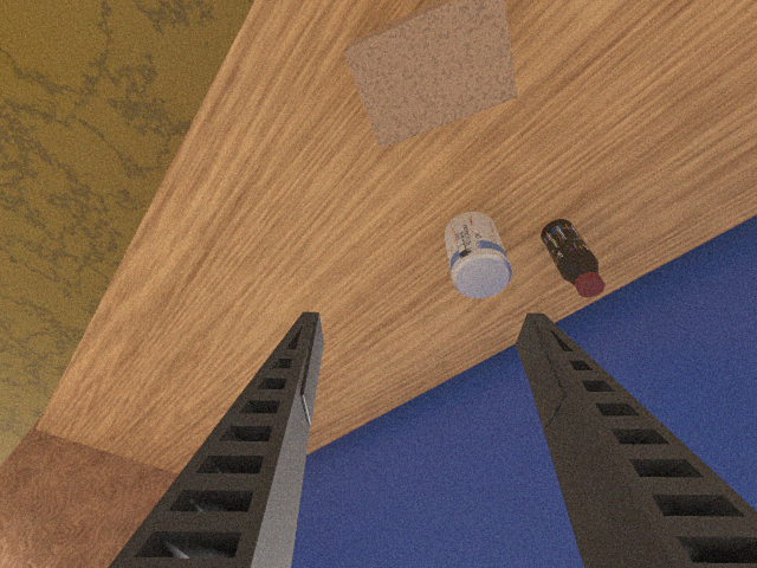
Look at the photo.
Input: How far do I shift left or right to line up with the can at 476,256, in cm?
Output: Estimate: 9.9 cm right.
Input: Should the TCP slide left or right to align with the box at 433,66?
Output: Right, judging by the image.
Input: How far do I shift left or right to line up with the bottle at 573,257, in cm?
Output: Probably 22.7 cm right.
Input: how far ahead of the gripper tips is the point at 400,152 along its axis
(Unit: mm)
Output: Close to 366 mm.
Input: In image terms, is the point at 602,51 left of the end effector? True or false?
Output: false
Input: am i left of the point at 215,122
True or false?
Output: false
